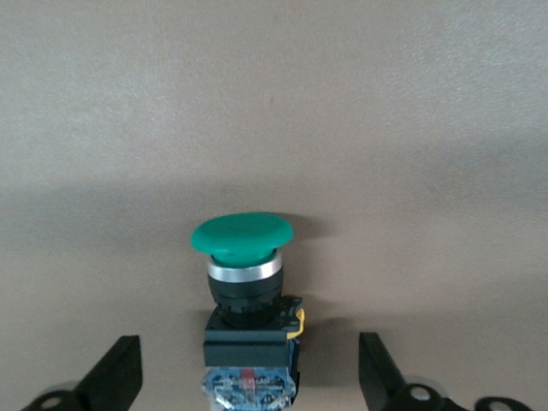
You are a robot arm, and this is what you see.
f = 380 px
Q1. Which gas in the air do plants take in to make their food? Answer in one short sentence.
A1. Plants take in carbon dioxide to make their food.

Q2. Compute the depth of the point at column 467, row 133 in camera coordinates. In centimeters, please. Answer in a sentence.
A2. The z-distance from the camera to the point at column 467, row 133 is 14.4 centimeters.

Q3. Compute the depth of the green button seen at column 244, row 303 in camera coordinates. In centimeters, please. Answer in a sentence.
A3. The distance between the lens and the green button seen at column 244, row 303 is 14.1 centimeters.

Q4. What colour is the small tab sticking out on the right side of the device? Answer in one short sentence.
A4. The small tab is yellow.

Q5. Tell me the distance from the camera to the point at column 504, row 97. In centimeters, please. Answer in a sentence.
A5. Measured from the camera, the point at column 504, row 97 is 14.0 centimeters away.

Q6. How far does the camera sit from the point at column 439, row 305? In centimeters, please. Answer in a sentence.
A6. Judging by eye, the point at column 439, row 305 is 15.7 centimeters from the camera.

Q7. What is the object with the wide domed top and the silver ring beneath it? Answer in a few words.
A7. A mushroom-head push button

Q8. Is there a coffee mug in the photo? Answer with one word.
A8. No

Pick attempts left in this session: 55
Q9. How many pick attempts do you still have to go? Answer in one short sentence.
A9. There are 55 pick attempts left.

